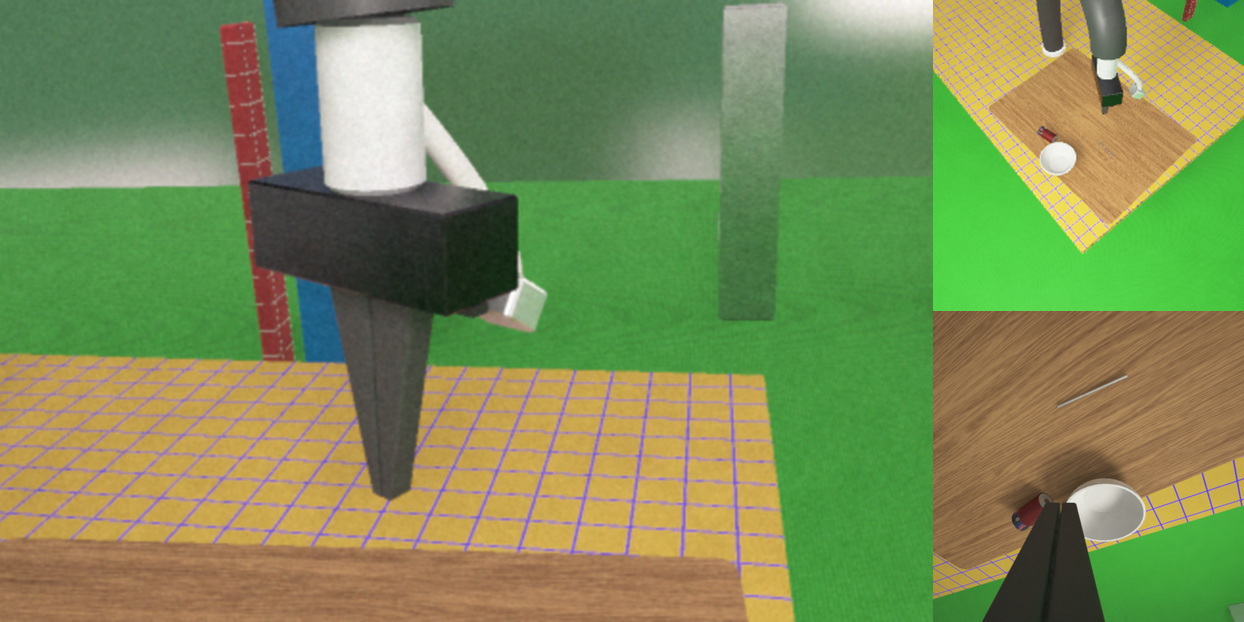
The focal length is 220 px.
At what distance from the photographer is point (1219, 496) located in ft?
1.101

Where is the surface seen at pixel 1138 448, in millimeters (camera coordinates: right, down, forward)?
(66, -24, 290)

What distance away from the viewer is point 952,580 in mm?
486

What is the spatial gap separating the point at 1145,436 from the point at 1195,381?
81 mm

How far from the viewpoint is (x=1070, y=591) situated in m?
0.063

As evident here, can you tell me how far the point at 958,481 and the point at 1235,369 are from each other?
378mm

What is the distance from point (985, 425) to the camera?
0.901ft

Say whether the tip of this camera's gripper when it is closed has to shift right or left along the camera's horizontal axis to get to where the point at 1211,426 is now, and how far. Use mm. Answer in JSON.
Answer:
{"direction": "right", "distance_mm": 162}

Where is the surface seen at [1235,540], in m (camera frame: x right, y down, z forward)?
(0.890, 0.446, 1.344)

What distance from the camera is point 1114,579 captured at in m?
1.621

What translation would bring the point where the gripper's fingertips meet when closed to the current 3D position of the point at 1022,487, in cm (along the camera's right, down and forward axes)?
(-8.5, 1.1, 23.0)

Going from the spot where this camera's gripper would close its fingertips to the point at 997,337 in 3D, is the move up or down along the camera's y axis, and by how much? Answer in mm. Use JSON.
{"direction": "up", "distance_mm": 149}

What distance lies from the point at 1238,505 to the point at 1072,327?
0.343 metres

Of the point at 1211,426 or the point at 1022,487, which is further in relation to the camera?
the point at 1022,487

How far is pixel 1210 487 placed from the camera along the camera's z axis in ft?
1.068

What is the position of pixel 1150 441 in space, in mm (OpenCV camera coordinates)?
(80, -32, 283)

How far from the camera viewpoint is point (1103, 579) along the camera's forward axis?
1.619 metres

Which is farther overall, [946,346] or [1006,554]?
[1006,554]

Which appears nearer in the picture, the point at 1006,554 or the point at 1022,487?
the point at 1022,487

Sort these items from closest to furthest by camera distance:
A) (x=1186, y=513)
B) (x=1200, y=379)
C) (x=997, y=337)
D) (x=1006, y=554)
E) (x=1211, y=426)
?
1. (x=997, y=337)
2. (x=1200, y=379)
3. (x=1211, y=426)
4. (x=1186, y=513)
5. (x=1006, y=554)

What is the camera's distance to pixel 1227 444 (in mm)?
285

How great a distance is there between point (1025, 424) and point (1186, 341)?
0.197 meters

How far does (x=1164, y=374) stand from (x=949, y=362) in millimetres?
229

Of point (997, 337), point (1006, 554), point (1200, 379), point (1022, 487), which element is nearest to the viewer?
point (997, 337)

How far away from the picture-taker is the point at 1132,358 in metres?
0.229

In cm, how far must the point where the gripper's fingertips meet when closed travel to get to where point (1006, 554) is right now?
38.9

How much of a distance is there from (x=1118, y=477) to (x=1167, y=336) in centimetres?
17.8
